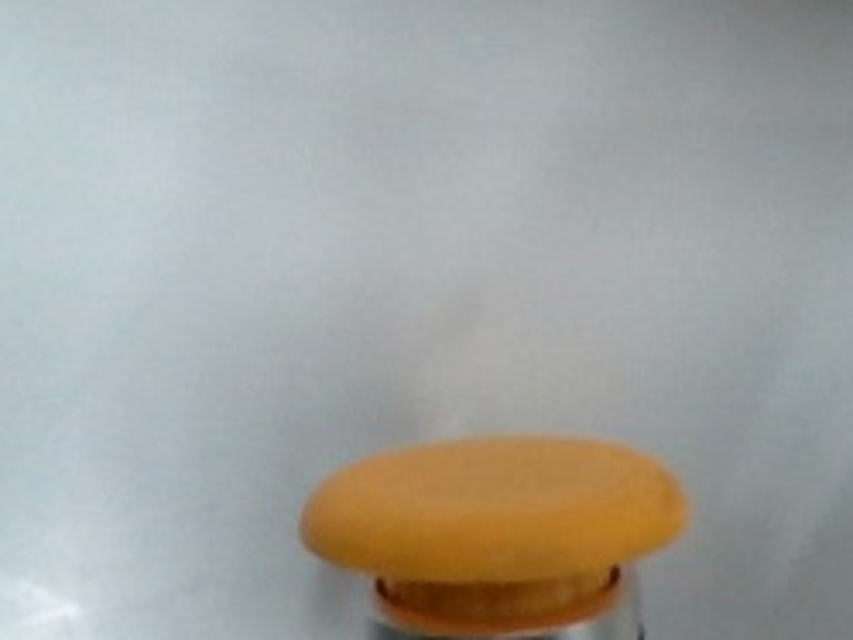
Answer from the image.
I need the length of the yellow button. [mm] Number only.
=> 41
